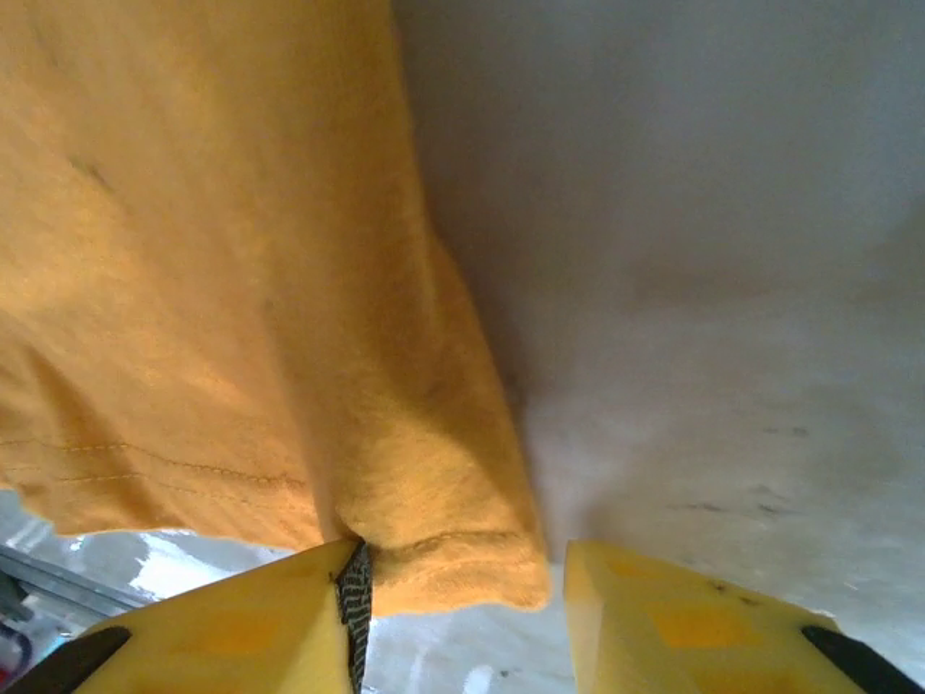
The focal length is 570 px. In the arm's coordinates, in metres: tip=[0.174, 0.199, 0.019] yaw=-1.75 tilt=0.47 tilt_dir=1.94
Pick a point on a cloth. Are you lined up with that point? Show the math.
Cloth: at (246, 354)
Spot straight below the gripper: (469, 560)
Gap right in the picture ≈ -0.040 m
Gap up in the picture ≈ 0.029 m
Picture right, in the arm's axes = (cos(yaw), sin(yaw)) = (cos(-1.75), sin(-1.75)) = (-0.178, -0.984)
Picture up, in the arm's axes = (-sin(yaw), cos(yaw)) = (0.984, -0.178)
Move = gap right × picture right + gap up × picture up = -0.040 × (-0.178, -0.984) + 0.029 × (0.984, -0.178) = (0.036, 0.034) m
New position = tip + move = (0.174, 0.199) + (0.036, 0.034) = (0.210, 0.233) m
Length of the move = √(0.036² + 0.034²) = 0.050 m
Lined up (within 0.02 m)? 0.050 ≥ 0.02, so no
